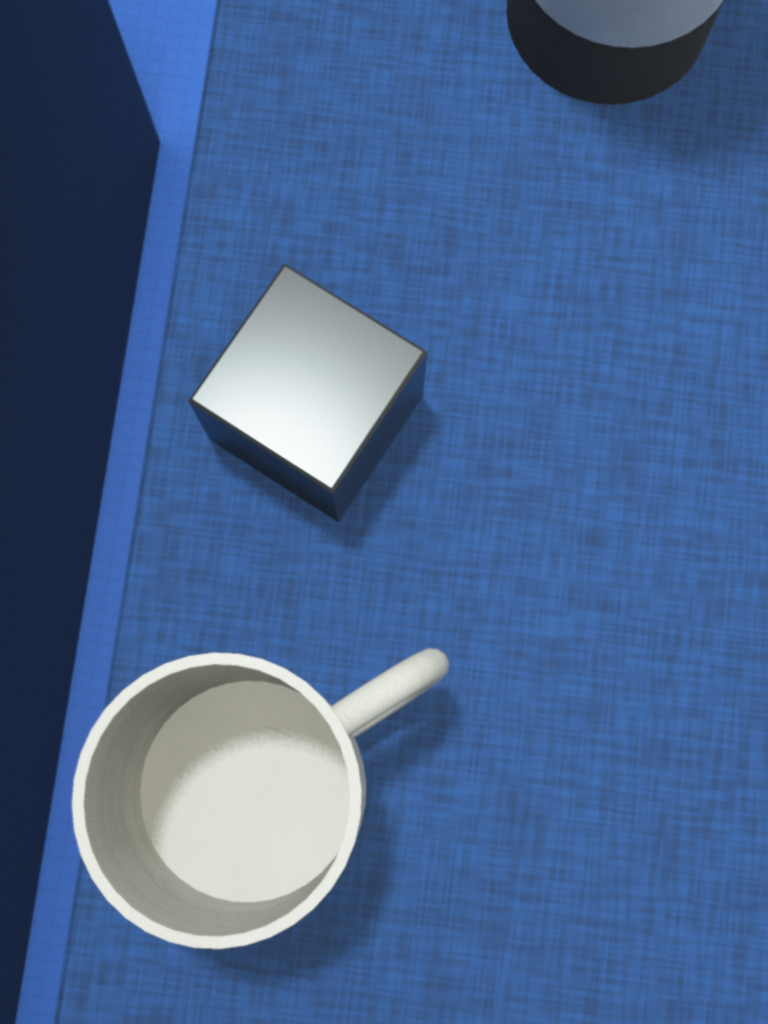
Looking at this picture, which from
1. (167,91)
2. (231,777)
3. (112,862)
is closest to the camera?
(112,862)

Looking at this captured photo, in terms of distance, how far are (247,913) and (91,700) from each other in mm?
1022

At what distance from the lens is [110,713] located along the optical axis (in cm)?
35.7

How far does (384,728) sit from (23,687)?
836 mm

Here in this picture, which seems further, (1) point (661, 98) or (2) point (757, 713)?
(1) point (661, 98)

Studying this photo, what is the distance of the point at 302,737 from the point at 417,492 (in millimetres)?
93

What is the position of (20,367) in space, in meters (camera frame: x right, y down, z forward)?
(-0.299, -0.119, 1.084)

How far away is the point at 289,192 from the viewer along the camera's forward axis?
0.477m

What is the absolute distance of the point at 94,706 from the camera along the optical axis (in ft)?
4.520

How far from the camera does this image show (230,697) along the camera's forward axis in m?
0.440

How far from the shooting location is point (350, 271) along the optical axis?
47.2 centimetres

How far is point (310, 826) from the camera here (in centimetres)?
43.3

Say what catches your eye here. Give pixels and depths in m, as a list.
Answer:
- mug (228,793): 0.435 m

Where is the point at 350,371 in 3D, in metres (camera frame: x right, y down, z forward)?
(-0.010, -0.044, 0.409)

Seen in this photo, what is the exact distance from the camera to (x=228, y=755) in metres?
0.437

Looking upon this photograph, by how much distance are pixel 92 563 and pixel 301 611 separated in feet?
3.271

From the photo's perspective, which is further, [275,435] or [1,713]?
[1,713]

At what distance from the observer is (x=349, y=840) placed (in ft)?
1.152
